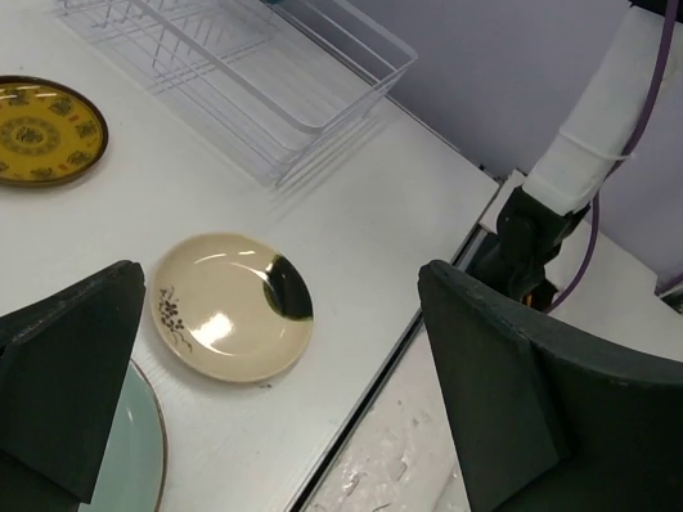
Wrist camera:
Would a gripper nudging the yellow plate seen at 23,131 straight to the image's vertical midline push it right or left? right
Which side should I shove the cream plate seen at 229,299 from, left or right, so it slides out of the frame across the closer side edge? right
